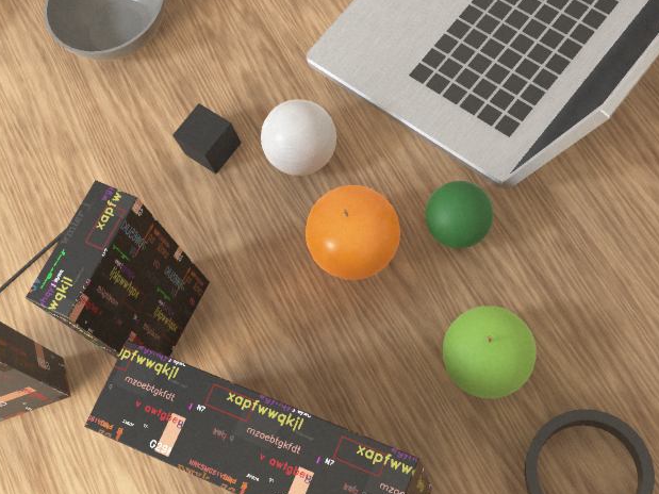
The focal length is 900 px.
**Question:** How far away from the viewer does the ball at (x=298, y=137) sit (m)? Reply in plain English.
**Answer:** That's 0.765 m.

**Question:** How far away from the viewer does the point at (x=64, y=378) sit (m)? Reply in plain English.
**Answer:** That's 0.778 m.

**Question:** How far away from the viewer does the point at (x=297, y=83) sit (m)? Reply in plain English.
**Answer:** That's 0.858 m.

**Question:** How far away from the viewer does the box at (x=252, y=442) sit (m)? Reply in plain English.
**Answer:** That's 0.573 m.

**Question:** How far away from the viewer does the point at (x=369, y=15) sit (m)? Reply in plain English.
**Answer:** That's 0.859 m.

